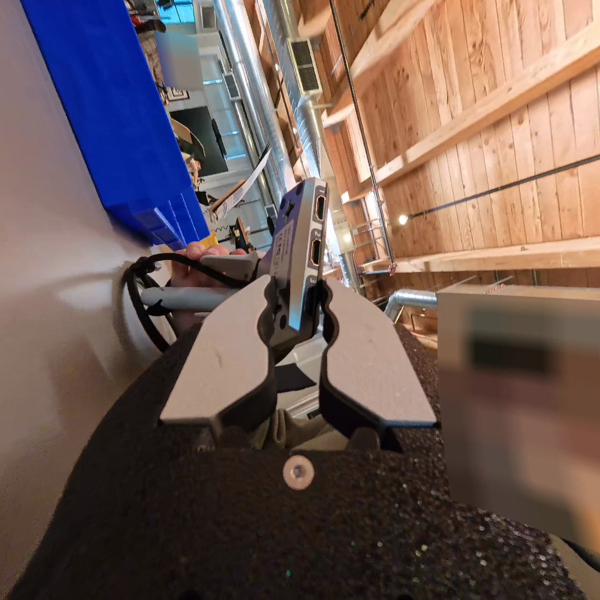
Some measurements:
How far back from the lens is the switch at <300, 259>? Roughly is fine.
~5 inches

is the spot at pixel <259, 348> nearer to camera compared to the spot at pixel <317, 38>
Yes

How far back from the lens is the blue bin at <113, 130>? Roughly is fine.
~11 inches

Any idea how far the switch at <300, 259> is from the blue bin at <113, 130>? Roughly is fine.
~13 inches

From the camera, how far is the spot at pixel <462, 164>? Roughly is fine.
~104 inches

How far into the scene is the spot at pixel <558, 250>, counting from the camera? Roughly is fine.
~73 inches

whats closer to the camera the spot at pixel <337, 522> or the spot at pixel <16, 193>
The spot at pixel <337, 522>

